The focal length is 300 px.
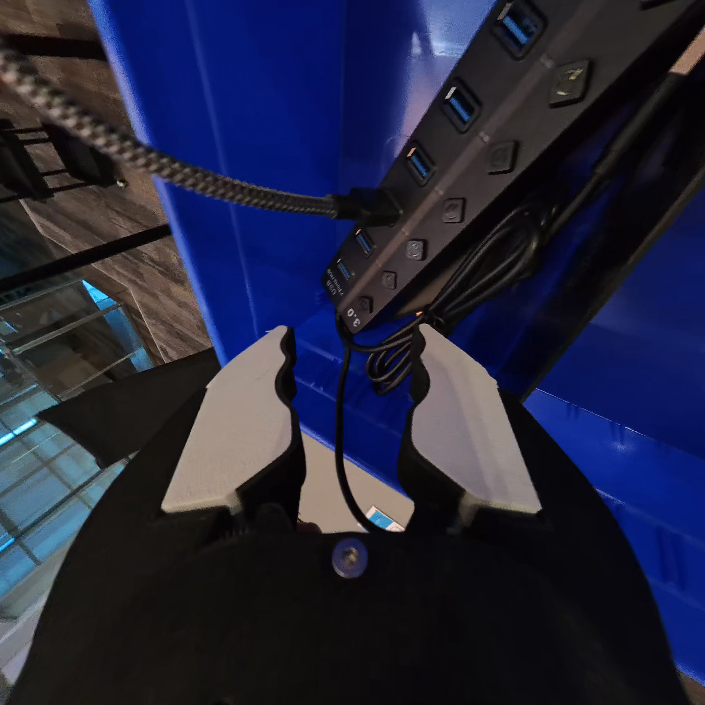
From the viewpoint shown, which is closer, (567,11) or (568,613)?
(568,613)

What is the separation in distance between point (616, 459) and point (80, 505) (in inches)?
227.18

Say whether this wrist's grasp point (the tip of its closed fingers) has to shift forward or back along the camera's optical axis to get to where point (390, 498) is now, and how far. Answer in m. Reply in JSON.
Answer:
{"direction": "forward", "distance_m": 0.543}

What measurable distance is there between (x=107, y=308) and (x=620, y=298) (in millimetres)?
3833

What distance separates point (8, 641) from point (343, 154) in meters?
5.318

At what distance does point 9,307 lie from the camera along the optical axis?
8.755 feet

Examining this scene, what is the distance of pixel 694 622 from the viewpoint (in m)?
0.119

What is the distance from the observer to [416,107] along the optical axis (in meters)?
0.137

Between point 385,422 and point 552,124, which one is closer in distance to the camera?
point 552,124

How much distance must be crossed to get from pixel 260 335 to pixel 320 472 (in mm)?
728

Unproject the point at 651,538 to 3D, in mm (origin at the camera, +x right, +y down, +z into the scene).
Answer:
(138, 86, 136)

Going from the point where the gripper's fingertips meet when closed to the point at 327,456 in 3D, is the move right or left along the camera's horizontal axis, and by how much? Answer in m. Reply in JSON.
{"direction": "left", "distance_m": 0.062}

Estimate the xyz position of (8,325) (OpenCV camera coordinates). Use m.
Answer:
(-3.224, -0.256, 2.770)

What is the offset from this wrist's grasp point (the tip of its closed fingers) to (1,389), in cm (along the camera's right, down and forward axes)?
(-496.2, 52.7, 404.0)

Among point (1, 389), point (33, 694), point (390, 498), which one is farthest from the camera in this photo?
point (1, 389)

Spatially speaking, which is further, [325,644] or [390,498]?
[390,498]

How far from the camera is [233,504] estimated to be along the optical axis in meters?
0.061

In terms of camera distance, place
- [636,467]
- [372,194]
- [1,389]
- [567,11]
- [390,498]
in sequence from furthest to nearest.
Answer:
[1,389], [390,498], [636,467], [372,194], [567,11]

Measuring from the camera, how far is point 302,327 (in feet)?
0.699

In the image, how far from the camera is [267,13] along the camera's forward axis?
10.5 centimetres

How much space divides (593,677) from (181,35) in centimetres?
16.8

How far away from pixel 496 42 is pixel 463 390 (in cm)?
10.9

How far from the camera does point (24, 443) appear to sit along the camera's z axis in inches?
169.25

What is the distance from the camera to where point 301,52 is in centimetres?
12.1

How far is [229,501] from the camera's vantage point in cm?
6.1

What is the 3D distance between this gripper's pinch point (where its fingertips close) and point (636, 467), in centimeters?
16.7

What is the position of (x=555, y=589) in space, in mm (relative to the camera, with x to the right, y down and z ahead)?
(32, 38, 47)
